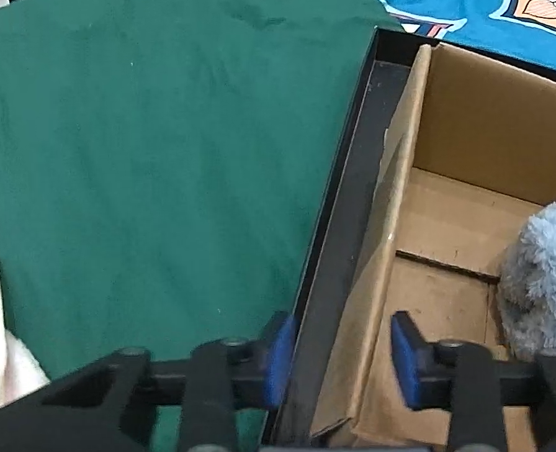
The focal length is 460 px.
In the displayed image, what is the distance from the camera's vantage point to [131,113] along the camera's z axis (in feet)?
1.077

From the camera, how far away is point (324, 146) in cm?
31.0

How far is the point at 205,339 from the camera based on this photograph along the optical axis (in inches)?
9.38

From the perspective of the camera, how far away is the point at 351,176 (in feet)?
0.939

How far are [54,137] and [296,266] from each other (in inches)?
8.27

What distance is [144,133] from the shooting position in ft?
1.041

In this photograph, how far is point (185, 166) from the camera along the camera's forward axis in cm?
30.1

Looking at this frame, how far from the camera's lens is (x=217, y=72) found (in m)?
0.351

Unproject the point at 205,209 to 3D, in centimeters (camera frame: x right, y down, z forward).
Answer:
(-4.5, -1.0, 28.3)

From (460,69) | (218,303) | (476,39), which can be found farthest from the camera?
(476,39)

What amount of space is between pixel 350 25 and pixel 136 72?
0.628 ft

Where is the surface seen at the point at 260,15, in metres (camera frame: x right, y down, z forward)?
(-0.020, -0.192, 0.393)

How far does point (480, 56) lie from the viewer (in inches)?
8.28

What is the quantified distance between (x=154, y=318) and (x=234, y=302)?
4.6 cm

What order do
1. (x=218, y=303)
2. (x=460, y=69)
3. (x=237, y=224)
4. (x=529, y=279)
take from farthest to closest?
(x=237, y=224)
(x=218, y=303)
(x=460, y=69)
(x=529, y=279)

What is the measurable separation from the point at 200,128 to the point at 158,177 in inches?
1.95

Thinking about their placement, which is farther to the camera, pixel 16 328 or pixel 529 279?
pixel 16 328

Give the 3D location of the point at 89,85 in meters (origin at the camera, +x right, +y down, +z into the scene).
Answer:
(-0.158, -0.112, 0.345)

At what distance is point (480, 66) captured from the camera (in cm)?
21.3

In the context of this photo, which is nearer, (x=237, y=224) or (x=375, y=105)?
(x=237, y=224)

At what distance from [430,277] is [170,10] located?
1.105ft

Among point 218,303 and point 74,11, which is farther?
point 74,11

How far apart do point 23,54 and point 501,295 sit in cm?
44.0
